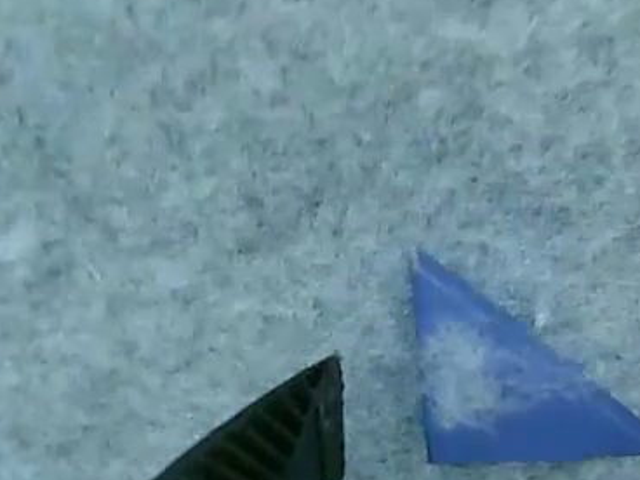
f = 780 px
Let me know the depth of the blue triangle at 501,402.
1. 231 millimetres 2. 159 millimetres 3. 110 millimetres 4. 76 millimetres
2
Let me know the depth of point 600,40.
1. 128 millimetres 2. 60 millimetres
1
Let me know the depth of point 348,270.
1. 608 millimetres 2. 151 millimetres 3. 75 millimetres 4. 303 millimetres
2
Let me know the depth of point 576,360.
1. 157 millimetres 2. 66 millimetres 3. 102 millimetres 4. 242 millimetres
1
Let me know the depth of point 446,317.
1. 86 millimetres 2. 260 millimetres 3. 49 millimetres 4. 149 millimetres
4
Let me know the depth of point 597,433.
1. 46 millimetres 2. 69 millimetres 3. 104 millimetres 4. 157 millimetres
4
